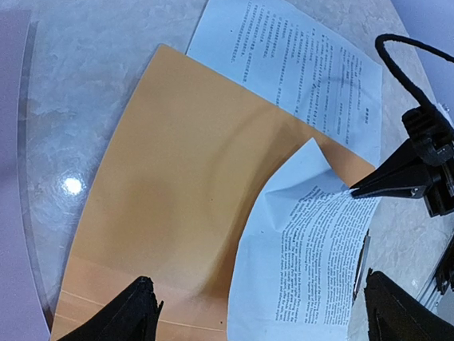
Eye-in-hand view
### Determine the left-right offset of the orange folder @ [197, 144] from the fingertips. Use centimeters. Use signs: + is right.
-5.2

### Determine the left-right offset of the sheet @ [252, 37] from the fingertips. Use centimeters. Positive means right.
-0.4

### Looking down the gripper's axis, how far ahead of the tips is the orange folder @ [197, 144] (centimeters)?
16.3

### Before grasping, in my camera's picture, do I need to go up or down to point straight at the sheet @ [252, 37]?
up

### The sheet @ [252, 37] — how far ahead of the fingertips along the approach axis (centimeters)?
26.4

